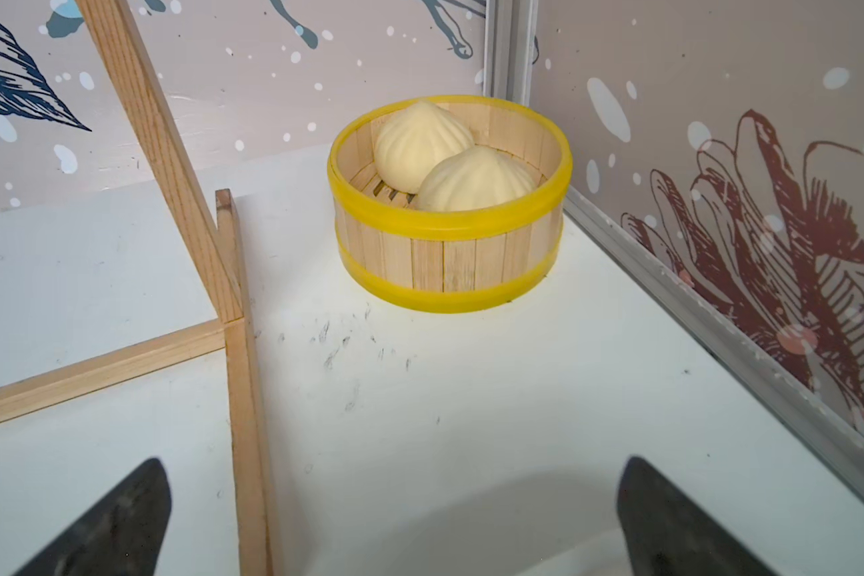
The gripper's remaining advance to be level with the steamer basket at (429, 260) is 0.159m.
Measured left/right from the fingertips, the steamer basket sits 0.021m to the right.
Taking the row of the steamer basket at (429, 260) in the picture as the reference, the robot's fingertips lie below it.
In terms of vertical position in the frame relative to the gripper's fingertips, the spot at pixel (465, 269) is further up.
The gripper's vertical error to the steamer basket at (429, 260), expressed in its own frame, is 0.044m down.
